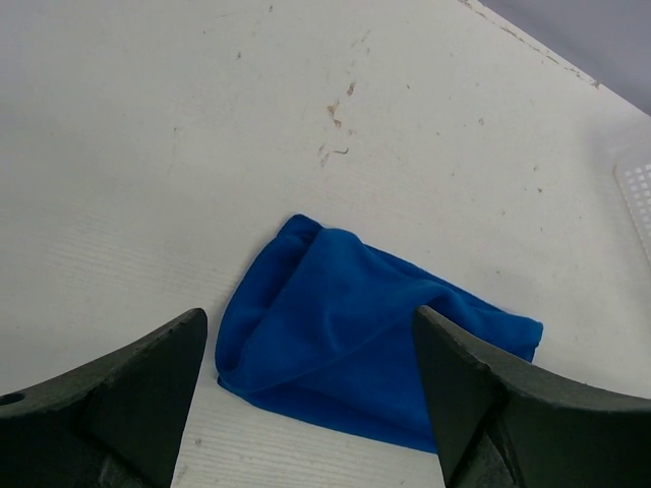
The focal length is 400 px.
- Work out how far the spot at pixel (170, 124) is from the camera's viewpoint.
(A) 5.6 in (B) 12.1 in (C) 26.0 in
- (B)
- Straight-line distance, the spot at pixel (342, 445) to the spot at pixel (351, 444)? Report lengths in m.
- 0.008 m
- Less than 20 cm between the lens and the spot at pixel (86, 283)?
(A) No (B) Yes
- (A)
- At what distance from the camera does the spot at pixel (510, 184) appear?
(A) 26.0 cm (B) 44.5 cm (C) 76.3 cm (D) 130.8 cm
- (B)
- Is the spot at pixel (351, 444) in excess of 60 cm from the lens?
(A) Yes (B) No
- (B)
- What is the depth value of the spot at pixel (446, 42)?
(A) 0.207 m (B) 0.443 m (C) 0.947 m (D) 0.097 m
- (B)
